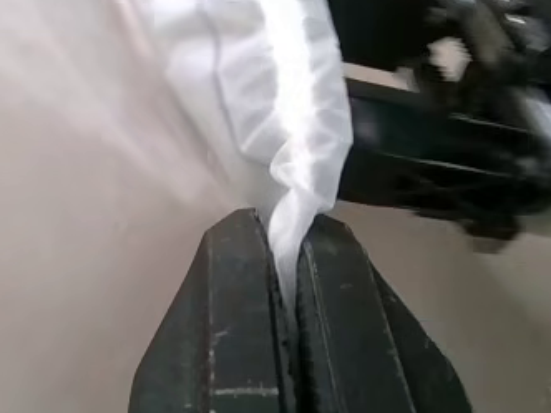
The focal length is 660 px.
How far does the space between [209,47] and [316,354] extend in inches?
2.20

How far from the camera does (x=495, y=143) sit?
13.8cm

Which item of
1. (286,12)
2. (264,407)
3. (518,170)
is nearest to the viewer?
(264,407)

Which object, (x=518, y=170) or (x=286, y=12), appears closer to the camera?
(x=286, y=12)

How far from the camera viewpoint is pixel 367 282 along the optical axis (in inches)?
2.93

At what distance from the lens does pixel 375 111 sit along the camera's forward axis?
12.3cm

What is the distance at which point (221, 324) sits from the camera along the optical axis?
2.66 inches

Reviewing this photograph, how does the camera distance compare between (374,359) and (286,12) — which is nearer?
(374,359)

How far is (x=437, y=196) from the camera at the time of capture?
0.451 ft

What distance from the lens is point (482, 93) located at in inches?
5.91

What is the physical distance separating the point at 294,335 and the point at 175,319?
13 mm

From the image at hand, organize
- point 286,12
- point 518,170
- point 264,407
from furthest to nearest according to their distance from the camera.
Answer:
point 518,170, point 286,12, point 264,407

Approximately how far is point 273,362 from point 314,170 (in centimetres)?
3.1

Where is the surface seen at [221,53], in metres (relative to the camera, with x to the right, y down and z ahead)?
(-0.008, -0.024, 0.102)

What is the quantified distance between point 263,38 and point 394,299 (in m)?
0.046

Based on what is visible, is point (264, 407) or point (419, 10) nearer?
point (264, 407)

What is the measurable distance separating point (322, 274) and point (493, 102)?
0.089m

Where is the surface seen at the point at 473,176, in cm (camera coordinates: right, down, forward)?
(3.9, -0.6, 13.5)

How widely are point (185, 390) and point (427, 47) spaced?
134 mm

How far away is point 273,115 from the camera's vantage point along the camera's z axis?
0.095 metres

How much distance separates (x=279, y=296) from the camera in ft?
0.244

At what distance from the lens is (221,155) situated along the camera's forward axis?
4.07 inches

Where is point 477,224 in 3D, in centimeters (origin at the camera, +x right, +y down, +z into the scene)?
(4.5, 0.4, 15.1)
